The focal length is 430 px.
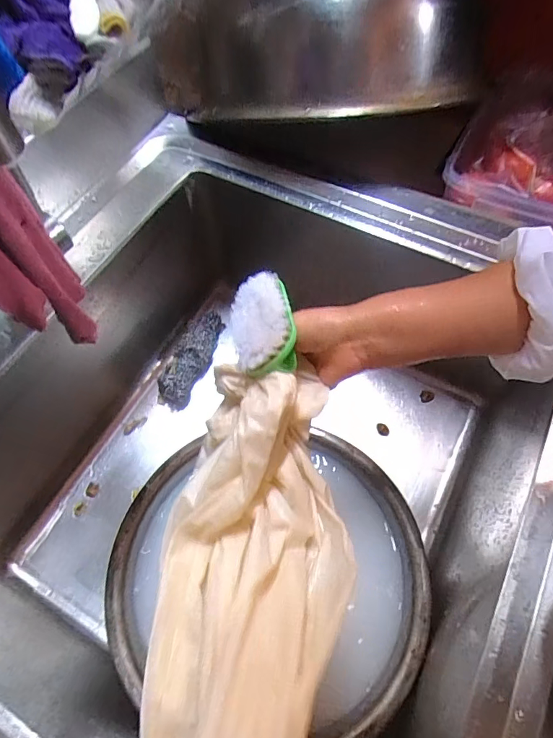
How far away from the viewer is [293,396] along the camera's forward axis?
1.048 feet

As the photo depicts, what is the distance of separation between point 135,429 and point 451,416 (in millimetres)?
490

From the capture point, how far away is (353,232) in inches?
21.16

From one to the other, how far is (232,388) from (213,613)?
6.36 inches

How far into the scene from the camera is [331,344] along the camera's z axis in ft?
1.16

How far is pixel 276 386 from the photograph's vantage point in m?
0.32

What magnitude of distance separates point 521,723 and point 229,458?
273 mm

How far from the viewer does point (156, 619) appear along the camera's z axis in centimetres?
29.1

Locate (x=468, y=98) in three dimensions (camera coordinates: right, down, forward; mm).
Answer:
(236, -331, 533)

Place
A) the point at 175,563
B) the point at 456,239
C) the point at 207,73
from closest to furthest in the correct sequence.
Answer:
the point at 175,563 < the point at 456,239 < the point at 207,73

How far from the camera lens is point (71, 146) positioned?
0.55 metres

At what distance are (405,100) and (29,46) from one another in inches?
14.98

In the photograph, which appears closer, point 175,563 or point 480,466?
point 175,563

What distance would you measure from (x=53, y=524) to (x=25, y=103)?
20.37 inches

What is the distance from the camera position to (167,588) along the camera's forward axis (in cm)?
30.4

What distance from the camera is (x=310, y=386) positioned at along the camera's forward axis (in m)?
0.37

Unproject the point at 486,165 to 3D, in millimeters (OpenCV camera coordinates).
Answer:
(279, -270, 575)

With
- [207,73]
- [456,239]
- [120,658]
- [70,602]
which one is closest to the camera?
[120,658]

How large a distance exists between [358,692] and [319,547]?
0.22 meters

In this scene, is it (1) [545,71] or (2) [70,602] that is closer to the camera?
(2) [70,602]

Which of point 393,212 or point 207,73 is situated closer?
point 393,212

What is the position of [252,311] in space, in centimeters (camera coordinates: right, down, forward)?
(-2.1, -4.9, 37.2)

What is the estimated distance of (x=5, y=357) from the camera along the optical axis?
0.46m
